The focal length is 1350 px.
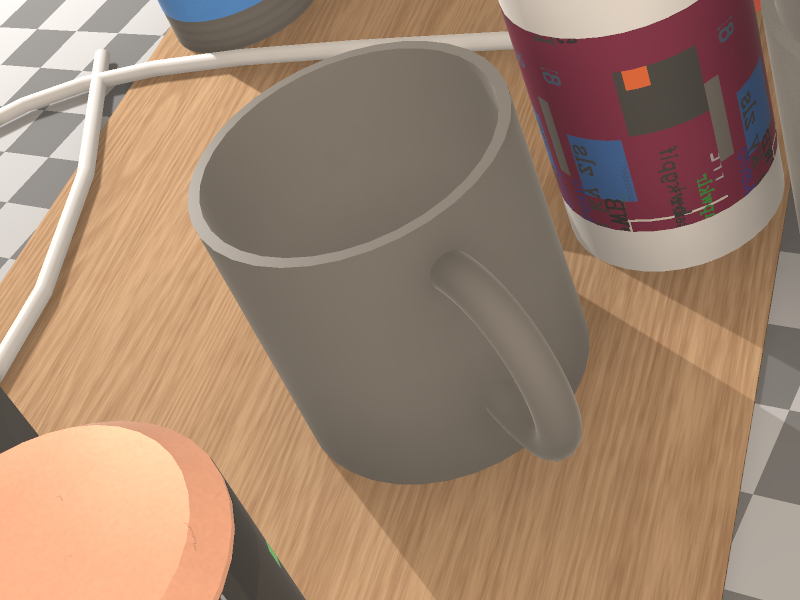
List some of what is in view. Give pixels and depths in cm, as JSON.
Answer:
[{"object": "mug", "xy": [394, 292], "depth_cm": 29.4}]

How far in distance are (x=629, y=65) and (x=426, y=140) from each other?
63 mm

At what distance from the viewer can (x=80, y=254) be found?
1.508 ft

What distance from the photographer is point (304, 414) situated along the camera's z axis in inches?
13.62

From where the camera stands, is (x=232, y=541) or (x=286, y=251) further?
(x=286, y=251)

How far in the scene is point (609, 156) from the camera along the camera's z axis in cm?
34.0

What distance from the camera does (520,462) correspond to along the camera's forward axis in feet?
1.09

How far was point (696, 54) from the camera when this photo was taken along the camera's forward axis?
319 mm

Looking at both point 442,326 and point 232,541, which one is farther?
point 442,326

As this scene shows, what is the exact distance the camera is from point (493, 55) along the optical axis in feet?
1.52

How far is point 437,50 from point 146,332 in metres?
0.14

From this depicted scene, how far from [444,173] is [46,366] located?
0.479ft

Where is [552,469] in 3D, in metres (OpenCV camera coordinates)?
(0.037, 0.041, 0.329)

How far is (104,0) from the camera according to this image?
0.59 meters

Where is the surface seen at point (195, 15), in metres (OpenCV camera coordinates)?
(-0.078, -0.109, 0.515)

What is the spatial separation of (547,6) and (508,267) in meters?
0.06

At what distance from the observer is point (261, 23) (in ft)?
1.70
